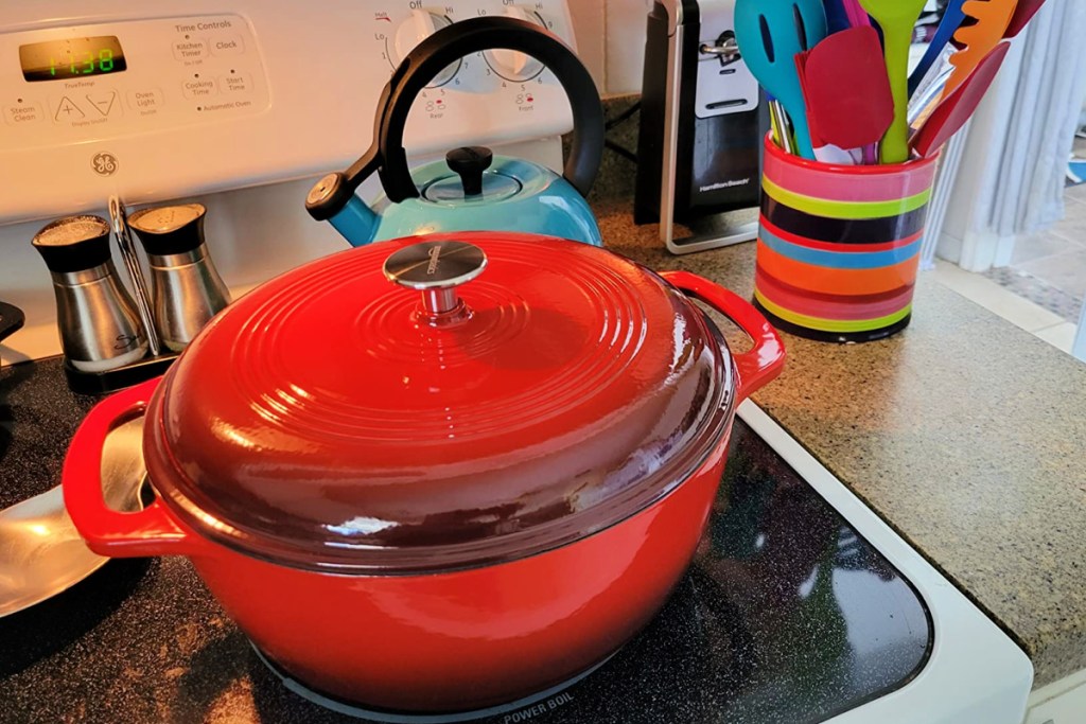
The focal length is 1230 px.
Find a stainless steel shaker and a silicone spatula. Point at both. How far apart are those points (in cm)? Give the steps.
Stainless steel shaker: pixel (90, 296), depth ≈ 90.6 cm
Silicone spatula: pixel (847, 89), depth ≈ 85.0 cm
Gap in the image plane ≈ 56.2 cm
Depth gap = 90.6 − 85.0 = 5.6 cm
Total distance = √(gap in the image plane² + depth gap²) = √(56.2² + 5.6²) = 56.5 cm
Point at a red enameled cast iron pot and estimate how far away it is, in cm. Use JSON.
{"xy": [438, 460], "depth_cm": 60.0}
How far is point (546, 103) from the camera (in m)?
1.055
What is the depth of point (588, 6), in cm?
119.5
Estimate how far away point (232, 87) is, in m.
0.965
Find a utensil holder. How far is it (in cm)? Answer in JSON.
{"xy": [840, 245], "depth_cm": 91.0}
